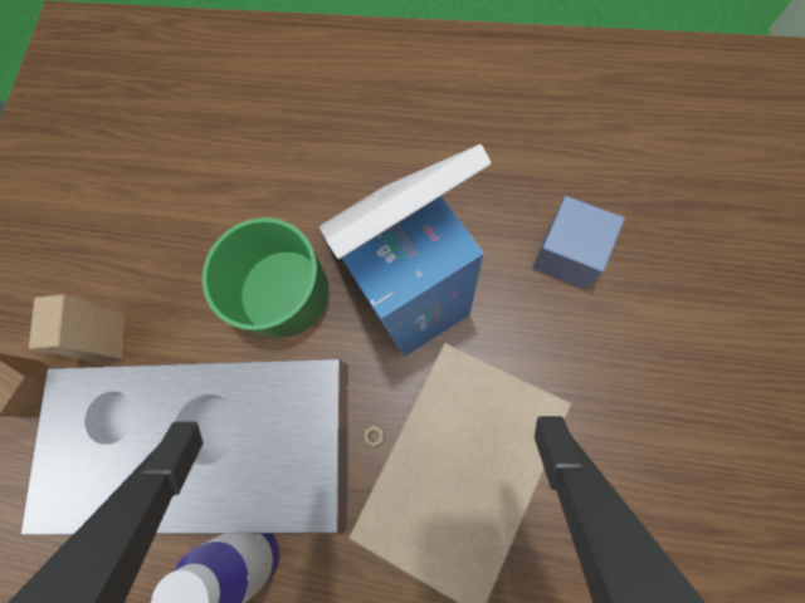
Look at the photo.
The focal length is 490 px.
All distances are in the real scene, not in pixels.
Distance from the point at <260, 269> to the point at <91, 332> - 126 millimeters
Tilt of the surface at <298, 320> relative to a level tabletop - 86°
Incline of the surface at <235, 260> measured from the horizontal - 86°
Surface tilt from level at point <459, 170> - 28°
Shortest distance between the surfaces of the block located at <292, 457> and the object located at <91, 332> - 9 millimeters
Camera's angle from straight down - 15°
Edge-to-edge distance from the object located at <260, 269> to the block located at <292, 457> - 20 millimeters
